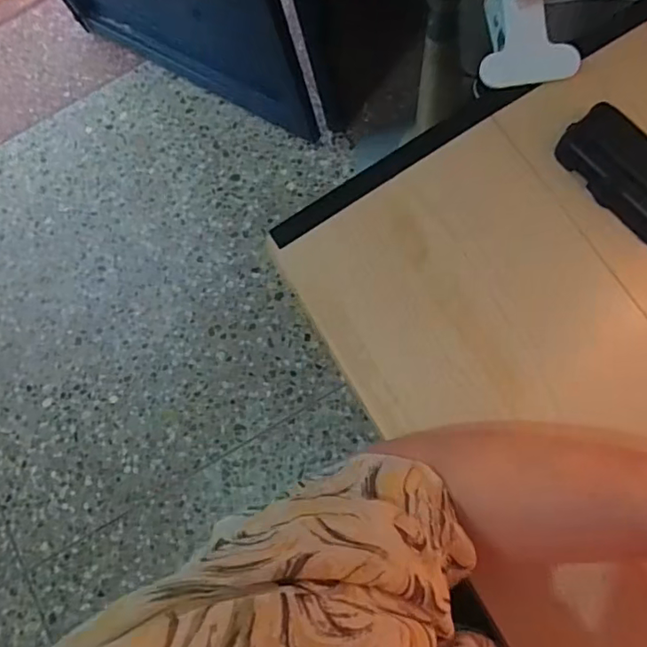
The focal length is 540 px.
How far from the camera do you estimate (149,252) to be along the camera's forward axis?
1.293 metres

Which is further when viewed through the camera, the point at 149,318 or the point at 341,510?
the point at 149,318

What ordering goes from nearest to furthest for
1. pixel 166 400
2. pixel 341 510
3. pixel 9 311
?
pixel 341 510 → pixel 166 400 → pixel 9 311

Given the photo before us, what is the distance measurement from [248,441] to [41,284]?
63.6cm

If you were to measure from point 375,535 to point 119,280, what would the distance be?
118.2 centimetres

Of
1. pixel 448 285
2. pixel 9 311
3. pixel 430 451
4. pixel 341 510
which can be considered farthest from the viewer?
pixel 9 311

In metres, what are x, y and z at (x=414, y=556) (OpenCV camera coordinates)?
(0.039, 0.101, 0.228)

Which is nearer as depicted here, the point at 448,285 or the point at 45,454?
the point at 448,285

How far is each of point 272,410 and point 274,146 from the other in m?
0.623

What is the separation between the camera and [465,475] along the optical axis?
0.273 meters

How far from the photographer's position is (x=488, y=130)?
0.406 metres

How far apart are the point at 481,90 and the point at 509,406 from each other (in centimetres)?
24.5

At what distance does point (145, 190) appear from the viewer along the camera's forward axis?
4.443ft

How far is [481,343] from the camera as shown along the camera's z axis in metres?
0.374

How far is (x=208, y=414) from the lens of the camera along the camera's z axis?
1156 millimetres

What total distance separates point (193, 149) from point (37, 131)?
1.396 feet

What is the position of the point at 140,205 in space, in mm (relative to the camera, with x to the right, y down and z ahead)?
(-435, -280, 1345)

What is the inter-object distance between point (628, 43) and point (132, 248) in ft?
3.708

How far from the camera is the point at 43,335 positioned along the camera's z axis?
50.47 inches

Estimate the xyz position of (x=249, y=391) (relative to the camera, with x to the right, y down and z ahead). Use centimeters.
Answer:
(-15.4, 14.6, 115.6)

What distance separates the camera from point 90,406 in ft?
3.937

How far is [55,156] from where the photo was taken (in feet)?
4.673

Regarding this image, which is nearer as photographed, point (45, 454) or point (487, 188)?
point (487, 188)
